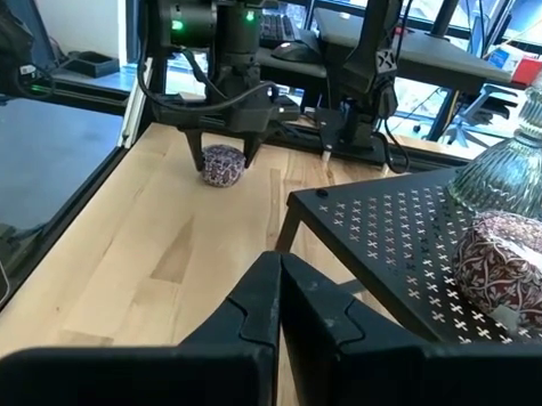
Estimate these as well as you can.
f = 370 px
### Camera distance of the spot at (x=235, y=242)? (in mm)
416mm

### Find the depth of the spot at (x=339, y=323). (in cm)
6.6cm

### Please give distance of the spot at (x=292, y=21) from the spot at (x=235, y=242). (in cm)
105.0cm

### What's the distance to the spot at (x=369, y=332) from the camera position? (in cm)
6.3cm

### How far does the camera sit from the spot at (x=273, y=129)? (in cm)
47.5cm

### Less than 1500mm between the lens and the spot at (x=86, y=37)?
No

